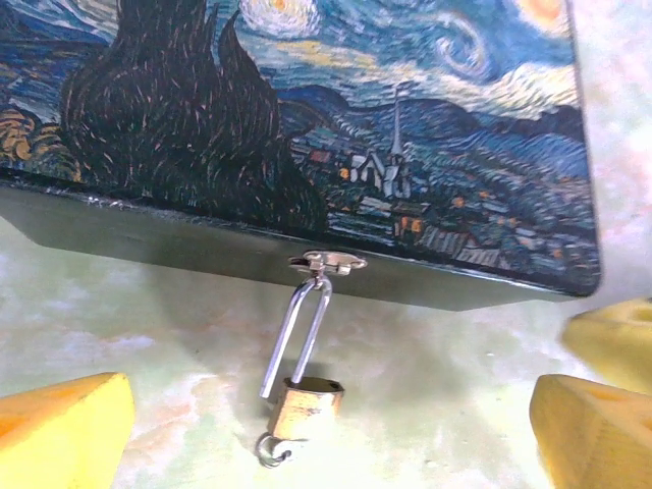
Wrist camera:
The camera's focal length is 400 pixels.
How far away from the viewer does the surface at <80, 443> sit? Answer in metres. 0.076 m, roughly.
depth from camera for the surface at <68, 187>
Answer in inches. 4.3 in from the camera.
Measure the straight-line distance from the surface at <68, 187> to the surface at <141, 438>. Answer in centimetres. Roughly 11.8 cm.
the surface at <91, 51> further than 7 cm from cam Yes
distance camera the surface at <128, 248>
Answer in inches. About 6.6 in.
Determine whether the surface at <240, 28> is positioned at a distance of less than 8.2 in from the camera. Yes
